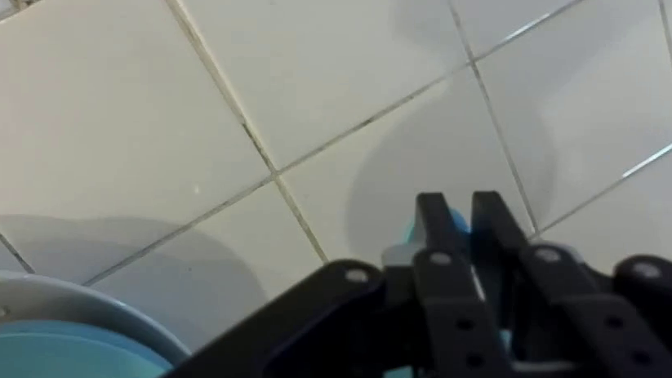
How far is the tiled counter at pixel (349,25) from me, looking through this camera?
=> About 26.8 cm.
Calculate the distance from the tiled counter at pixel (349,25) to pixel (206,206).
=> About 10.6 cm.
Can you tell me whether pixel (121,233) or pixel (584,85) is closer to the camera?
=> Pixel (121,233), it seems.
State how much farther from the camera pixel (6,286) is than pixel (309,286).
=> 12.6 cm farther.
